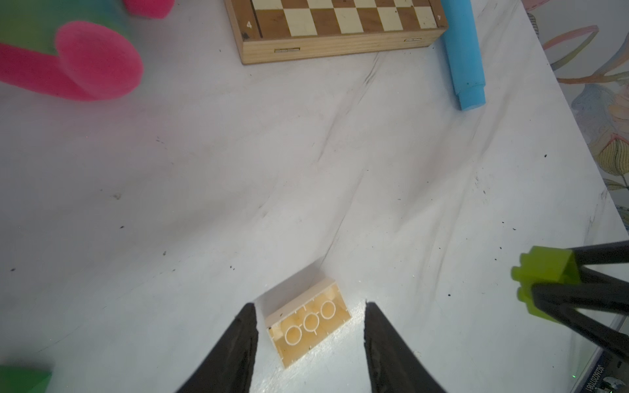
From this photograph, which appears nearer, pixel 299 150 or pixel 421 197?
pixel 299 150

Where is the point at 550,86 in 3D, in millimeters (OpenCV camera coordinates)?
(389, -160, 358)

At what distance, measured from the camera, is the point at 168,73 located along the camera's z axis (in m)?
0.186

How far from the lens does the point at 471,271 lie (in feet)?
0.838

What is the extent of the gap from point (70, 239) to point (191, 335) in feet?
0.345

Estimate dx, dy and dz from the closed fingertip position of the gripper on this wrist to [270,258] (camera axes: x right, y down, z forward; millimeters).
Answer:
(-36, 3, 95)

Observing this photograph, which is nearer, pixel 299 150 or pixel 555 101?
pixel 299 150

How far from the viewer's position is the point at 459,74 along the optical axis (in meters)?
0.271

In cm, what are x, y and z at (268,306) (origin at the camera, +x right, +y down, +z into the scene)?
(-3.6, 9.0, 18.5)

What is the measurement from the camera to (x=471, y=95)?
26.7 cm

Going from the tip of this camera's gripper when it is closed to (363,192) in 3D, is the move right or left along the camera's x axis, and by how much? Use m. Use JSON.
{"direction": "right", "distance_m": 0.053}

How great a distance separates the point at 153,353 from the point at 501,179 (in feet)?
1.341

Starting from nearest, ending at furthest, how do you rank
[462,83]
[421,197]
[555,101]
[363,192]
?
[363,192] < [421,197] < [462,83] < [555,101]

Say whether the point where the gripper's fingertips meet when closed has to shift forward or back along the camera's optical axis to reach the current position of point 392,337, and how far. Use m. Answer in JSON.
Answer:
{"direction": "back", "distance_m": 0.022}

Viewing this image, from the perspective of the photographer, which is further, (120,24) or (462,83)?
(462,83)

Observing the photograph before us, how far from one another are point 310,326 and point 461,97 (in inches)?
11.86

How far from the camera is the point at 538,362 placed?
0.268 meters

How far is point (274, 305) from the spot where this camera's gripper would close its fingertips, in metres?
0.104

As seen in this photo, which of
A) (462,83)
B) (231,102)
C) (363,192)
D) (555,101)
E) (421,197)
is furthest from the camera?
(555,101)

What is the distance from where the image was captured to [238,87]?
0.662ft

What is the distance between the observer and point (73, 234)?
0.153 m

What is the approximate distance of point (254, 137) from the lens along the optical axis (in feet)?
0.656

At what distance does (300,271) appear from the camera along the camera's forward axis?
19.6 centimetres

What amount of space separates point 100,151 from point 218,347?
17.5 cm

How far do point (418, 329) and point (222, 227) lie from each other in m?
0.214

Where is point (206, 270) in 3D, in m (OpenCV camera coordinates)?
(-0.083, 0.058, 0.175)

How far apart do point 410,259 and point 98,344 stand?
26.4 centimetres
